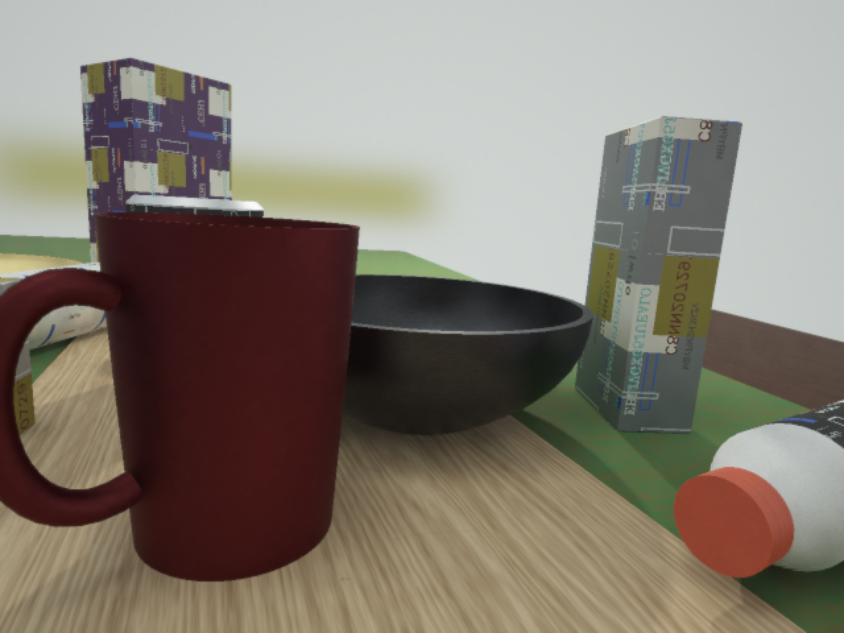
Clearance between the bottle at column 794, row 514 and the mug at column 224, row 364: 113 millimetres
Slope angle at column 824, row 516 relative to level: 73 degrees
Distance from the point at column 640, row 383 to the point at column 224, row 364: 226 millimetres
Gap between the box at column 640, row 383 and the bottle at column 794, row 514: 56 millimetres
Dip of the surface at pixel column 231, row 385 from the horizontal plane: 87 degrees
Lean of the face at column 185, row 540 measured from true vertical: 4 degrees
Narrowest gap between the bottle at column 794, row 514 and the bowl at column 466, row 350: 70 millimetres
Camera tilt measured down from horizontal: 11 degrees
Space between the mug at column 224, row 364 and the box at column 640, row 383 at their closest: 162 millimetres
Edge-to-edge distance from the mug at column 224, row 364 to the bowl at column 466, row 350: 11 millimetres
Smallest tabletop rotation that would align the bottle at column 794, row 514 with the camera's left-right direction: 32 degrees
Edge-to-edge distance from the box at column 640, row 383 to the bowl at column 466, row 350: 18 millimetres
